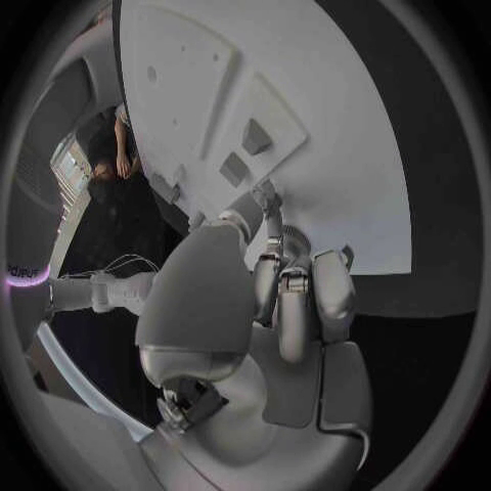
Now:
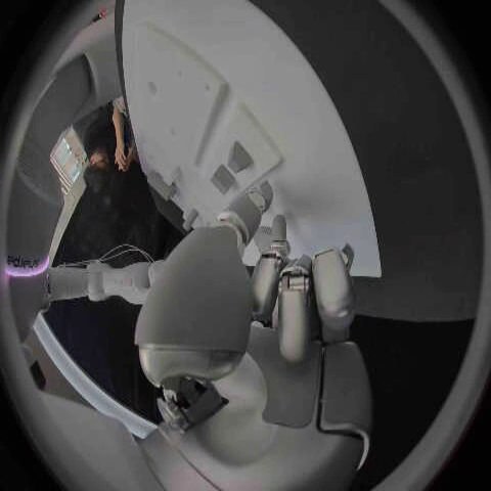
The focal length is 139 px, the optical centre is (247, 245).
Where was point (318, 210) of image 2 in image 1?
[347, 198]
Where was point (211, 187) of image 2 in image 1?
[220, 181]
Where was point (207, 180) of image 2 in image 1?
[215, 174]
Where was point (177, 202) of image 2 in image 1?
[181, 206]
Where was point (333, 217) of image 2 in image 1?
[364, 206]
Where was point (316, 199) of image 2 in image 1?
[345, 186]
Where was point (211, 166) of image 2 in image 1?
[220, 156]
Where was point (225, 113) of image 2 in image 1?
[237, 89]
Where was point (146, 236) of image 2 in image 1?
[152, 246]
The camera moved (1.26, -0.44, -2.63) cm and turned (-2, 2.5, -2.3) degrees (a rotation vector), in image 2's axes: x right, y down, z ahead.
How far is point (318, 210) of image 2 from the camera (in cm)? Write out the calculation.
Same point in image 1: (347, 198)
Lens distortion: too large to triangulate
Depth by eye: about 13.2 cm
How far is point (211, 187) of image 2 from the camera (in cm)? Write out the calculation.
Same point in image 1: (220, 181)
Lens distortion: too large to triangulate
Depth by eye: about 19.7 cm
